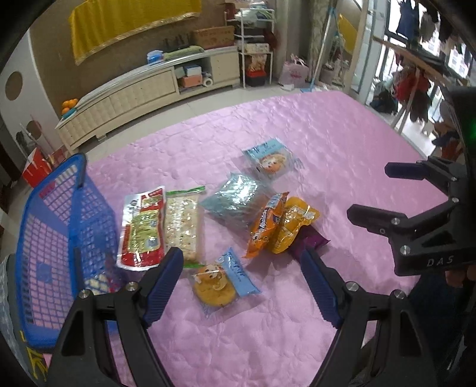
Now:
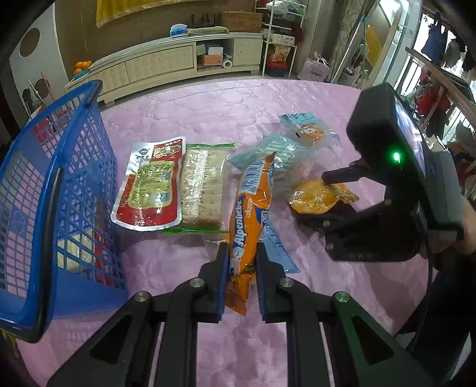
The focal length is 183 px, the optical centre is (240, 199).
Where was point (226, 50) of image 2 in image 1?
[205, 68]
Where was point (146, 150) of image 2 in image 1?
[136, 201]
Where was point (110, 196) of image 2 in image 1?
[114, 244]
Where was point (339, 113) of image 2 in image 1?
[308, 127]
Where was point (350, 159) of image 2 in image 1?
[317, 177]
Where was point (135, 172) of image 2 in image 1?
[130, 222]
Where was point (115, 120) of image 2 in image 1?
[107, 171]
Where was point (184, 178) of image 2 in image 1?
[167, 224]
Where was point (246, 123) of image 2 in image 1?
[216, 161]
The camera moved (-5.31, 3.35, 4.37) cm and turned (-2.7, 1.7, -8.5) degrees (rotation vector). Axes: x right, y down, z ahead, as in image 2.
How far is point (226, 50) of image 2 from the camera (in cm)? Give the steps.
In image 1: (205, 68)
Lens distortion: too large to triangulate
Depth ≈ 119.3 cm
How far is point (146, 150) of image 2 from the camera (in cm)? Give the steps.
In image 1: (136, 201)
Lens distortion: too large to triangulate
Depth ≈ 23.4 cm
